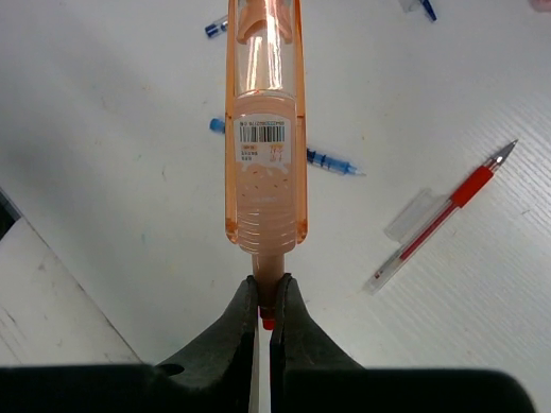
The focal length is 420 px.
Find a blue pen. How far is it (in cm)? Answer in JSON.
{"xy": [319, 159], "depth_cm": 29.5}
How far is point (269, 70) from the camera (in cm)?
12.4
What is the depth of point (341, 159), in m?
0.296
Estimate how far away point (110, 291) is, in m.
0.352
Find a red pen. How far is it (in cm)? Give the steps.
Pixel: (471, 186)
Edge pixels: (368, 289), (516, 140)
Size in the image = √((516 - 368)² + (289 - 140)²) = 210 px
True size ≈ 13.4 cm
Distance = focal length × true size / size in the image = 420 × 13.4 / 210 = 26.8 cm
